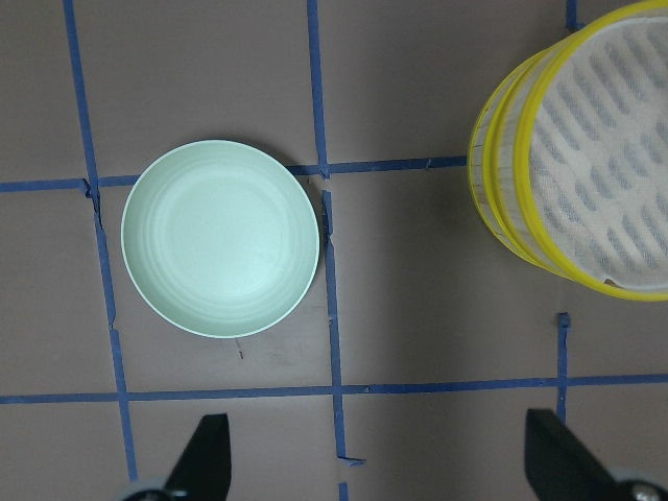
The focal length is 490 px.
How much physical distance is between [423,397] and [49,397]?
43.2cm

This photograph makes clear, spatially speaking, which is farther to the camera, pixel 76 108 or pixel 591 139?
pixel 76 108

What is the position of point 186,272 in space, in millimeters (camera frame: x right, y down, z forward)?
(-167, 25, 522)

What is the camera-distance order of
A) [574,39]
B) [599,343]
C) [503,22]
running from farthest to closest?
1. [599,343]
2. [503,22]
3. [574,39]

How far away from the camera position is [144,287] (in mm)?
507

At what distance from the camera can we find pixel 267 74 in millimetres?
478

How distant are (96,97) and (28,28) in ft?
0.29

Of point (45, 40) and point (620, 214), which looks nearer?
point (620, 214)

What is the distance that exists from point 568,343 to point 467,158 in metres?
0.23

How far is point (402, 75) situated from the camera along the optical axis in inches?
18.65

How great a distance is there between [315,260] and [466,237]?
15.6 centimetres

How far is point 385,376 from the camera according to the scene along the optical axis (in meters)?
0.54

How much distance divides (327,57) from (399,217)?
0.564 ft

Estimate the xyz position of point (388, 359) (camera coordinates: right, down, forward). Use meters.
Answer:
(0.051, 0.121, 0.537)

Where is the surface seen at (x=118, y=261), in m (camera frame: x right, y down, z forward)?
(-0.242, 0.013, 0.527)

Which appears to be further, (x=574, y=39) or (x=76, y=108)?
(x=76, y=108)

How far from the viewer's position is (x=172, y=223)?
0.51 meters

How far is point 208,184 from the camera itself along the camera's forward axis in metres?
0.50

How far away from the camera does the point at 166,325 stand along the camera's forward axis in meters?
0.54

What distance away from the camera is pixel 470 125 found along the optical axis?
0.48 meters

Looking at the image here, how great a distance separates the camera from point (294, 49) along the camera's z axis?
0.47 metres

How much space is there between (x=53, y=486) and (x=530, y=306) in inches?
23.93

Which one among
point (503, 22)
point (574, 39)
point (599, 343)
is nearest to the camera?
point (574, 39)
